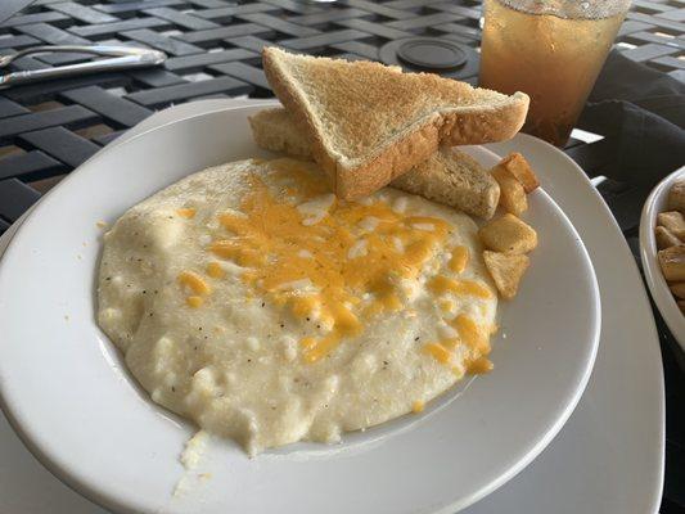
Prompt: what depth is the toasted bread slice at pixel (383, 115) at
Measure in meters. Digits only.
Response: 0.469

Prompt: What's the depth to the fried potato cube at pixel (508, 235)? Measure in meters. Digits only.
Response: 0.415

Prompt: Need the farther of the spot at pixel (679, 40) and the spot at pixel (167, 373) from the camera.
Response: spot at pixel (679, 40)

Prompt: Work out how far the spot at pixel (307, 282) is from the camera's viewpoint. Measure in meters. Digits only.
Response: 0.391

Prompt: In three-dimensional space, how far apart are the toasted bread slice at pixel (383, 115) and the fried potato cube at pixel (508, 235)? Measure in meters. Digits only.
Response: 0.094

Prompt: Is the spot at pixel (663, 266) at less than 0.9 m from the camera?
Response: Yes.

